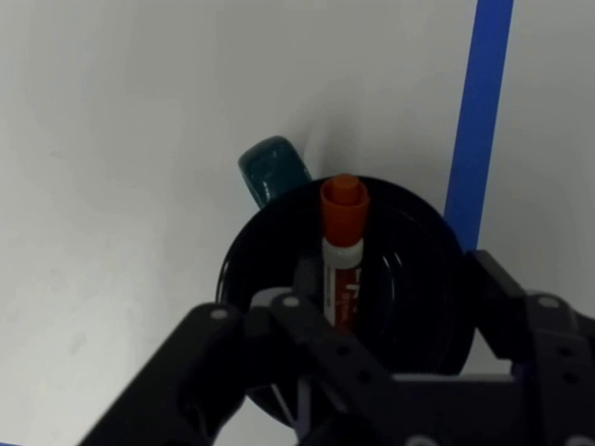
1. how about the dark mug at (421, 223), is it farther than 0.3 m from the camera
no
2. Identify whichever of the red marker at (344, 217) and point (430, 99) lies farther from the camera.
point (430, 99)
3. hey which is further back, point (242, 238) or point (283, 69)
point (283, 69)
